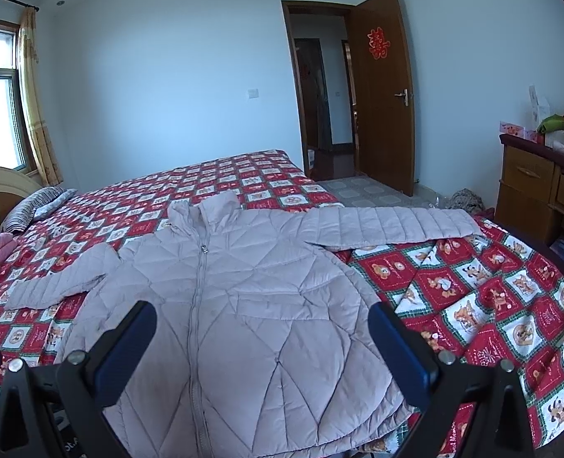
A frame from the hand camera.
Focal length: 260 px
- What is the distance between the camera and pixel (x=342, y=259)?
[A] 44 cm
[B] 31 cm
[C] 22 cm
- A
- What is the distance between the camera and pixel (x=413, y=299)?
[A] 32 cm
[B] 18 cm
[C] 10 cm
- A
- how far pixel (x=341, y=109) from pixel (x=397, y=337)
[A] 448 cm
[B] 266 cm
- A
- What distance separates pixel (x=341, y=109) from the camera?
[A] 779 cm
[B] 392 cm
- B
